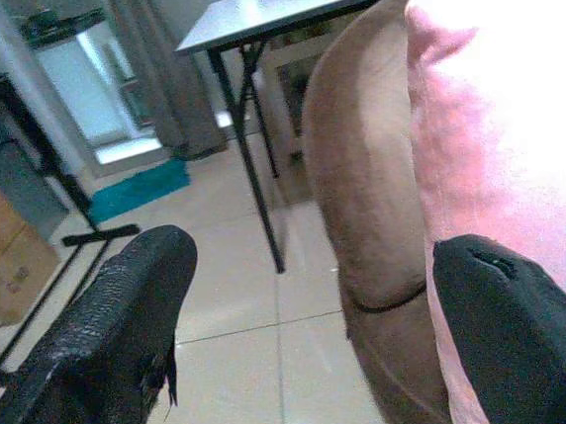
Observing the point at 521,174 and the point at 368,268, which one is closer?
the point at 521,174

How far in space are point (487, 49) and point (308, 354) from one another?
90.3 cm

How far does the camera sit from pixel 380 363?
1.918 ft

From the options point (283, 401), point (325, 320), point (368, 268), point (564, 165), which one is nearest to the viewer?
point (564, 165)

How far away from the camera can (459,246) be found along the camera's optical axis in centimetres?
9.2

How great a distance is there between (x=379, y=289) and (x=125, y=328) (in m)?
0.557

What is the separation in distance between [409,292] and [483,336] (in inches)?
21.66

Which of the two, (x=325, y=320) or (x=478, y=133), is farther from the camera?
(x=325, y=320)

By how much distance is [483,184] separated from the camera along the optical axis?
0.802 feet

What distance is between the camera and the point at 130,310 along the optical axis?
0.214 ft

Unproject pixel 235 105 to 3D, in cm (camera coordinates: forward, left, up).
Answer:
(96.3, 11.2, 25.4)

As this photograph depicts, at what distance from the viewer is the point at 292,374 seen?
3.208 ft

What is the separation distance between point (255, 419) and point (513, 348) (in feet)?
3.147

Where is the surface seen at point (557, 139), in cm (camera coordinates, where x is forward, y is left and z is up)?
(22.6, -15.3, 4.0)

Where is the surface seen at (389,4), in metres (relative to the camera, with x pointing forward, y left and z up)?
(0.700, -0.184, 0.359)

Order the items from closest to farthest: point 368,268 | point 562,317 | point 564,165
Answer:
point 562,317, point 564,165, point 368,268

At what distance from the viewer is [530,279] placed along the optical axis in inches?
2.91

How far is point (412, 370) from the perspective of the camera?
1.764 feet

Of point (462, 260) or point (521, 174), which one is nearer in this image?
point (462, 260)

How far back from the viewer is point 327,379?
3.092ft

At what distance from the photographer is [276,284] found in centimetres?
123.2

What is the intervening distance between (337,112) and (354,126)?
34 mm

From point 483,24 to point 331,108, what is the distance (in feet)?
1.186
